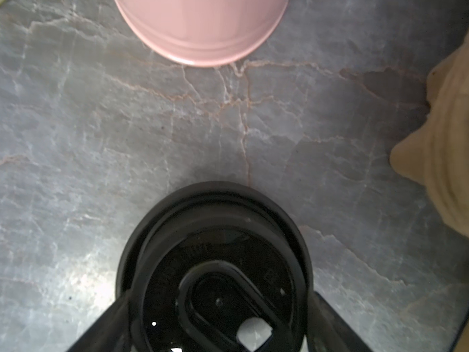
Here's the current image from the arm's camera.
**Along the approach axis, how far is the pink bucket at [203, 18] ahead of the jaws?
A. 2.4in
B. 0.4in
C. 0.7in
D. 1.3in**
D

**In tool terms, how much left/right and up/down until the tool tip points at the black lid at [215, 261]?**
Left: 0.0in, then up: 0.8in

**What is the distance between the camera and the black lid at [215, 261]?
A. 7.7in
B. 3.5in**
B

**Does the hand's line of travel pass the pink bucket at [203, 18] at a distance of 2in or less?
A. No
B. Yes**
A

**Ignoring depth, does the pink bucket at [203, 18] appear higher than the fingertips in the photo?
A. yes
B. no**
A

